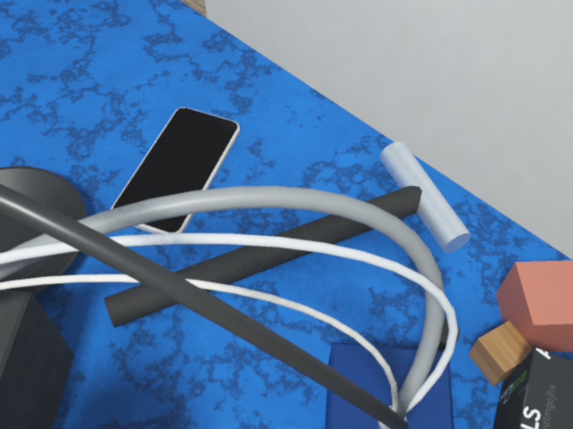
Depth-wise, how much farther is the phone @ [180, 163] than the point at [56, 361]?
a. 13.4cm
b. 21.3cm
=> a
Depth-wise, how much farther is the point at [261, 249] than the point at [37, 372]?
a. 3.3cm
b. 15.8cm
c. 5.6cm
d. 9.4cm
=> d
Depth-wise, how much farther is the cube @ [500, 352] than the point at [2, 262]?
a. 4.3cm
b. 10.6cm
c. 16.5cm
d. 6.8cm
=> c
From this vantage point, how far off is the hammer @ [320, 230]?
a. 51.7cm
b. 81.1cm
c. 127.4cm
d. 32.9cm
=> a
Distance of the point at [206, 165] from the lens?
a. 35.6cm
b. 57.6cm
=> b
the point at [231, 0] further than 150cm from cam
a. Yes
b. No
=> b
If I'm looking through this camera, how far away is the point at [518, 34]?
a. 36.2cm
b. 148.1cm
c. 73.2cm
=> c
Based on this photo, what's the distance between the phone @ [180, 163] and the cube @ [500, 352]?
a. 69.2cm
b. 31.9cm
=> b
